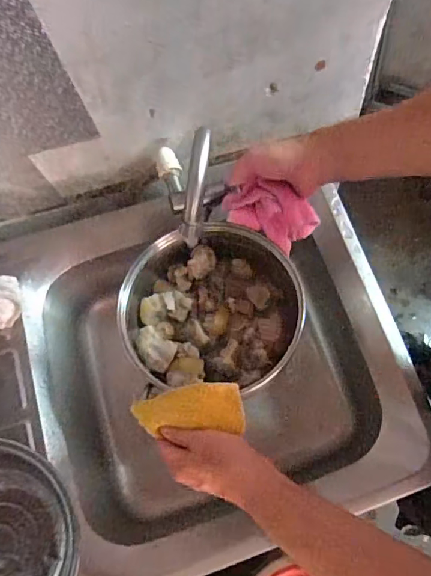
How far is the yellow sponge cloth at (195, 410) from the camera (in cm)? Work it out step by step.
Edges: (132, 413), (243, 407)
Physical span ~ 12.0 cm
Apparent span = sqrt((243 - 132)**2 + (413 - 407)**2) = 111 px
Focal length ~ 460 px
Depth = focal length * physical span / apparent span = 460 * 12.0 / 111 = 49.7 cm
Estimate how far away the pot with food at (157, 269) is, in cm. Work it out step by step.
Edges: (116, 309), (307, 309)
Physical span ~ 25.2 cm
Apparent span = 307 - 116 = 191 px
Depth = focal length * physical span / apparent span = 460 * 25.2 / 191 = 60.7 cm
